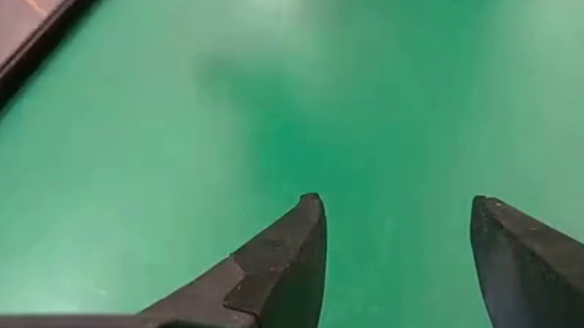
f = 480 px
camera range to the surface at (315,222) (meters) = 0.091
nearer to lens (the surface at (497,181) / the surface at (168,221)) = surface at (497,181)
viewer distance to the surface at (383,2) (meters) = 0.340
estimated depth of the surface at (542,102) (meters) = 0.233
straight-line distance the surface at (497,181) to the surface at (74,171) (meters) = 0.271
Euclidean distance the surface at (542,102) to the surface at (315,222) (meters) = 0.195
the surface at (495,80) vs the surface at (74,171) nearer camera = surface at (495,80)
